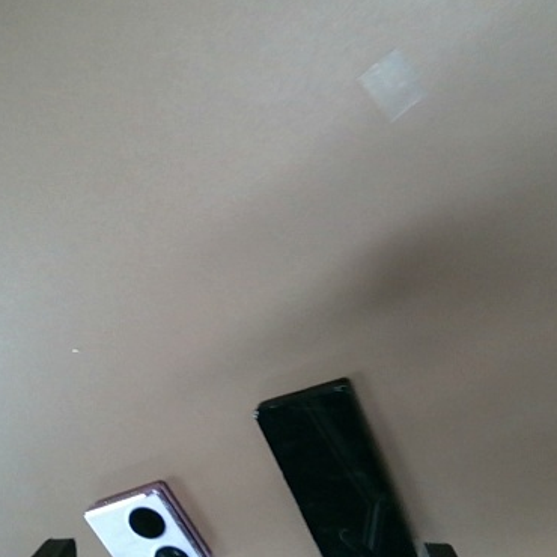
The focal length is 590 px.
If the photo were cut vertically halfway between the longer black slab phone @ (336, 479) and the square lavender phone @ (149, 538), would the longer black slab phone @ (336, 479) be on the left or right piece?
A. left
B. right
B. right

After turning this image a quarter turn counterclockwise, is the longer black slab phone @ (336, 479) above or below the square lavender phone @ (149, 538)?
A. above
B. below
A. above

